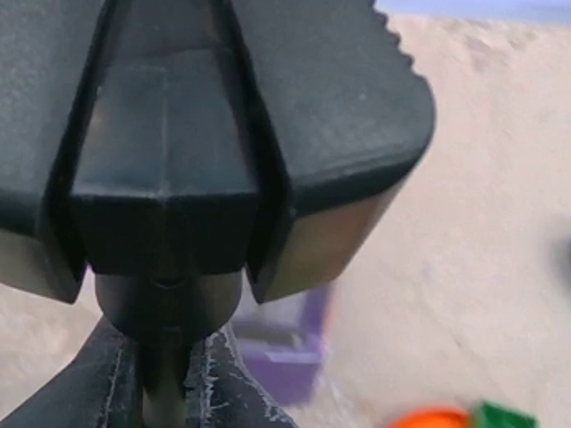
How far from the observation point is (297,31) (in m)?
0.072

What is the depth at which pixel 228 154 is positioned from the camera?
0.067 metres

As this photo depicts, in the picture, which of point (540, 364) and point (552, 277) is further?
point (552, 277)

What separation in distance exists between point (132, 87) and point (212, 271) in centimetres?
2.1

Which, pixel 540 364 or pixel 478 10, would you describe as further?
pixel 478 10

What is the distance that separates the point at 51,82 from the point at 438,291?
0.427 metres

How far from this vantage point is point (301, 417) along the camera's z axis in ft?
1.350

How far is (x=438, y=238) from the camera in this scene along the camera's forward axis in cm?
49.2

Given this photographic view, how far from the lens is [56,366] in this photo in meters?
0.396

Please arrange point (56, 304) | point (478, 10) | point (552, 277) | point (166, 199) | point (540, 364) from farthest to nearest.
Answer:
point (478, 10)
point (552, 277)
point (540, 364)
point (56, 304)
point (166, 199)

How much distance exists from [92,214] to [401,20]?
1.841 ft

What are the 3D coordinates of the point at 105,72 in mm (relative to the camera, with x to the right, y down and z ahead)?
(-18, -14, 70)

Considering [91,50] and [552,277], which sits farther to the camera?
[552,277]

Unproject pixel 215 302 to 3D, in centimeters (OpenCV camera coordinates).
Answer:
(-1.0, 1.2, 9.5)

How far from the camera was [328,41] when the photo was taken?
71mm

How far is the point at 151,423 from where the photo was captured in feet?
0.361

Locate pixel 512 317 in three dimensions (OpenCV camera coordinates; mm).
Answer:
(144, 67, 472)

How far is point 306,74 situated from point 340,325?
1.267 ft

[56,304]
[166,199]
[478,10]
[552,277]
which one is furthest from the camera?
[478,10]

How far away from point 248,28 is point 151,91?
12 mm

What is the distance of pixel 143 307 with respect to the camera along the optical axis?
0.091m

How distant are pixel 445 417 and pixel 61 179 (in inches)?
15.23

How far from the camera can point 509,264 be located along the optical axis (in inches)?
19.35
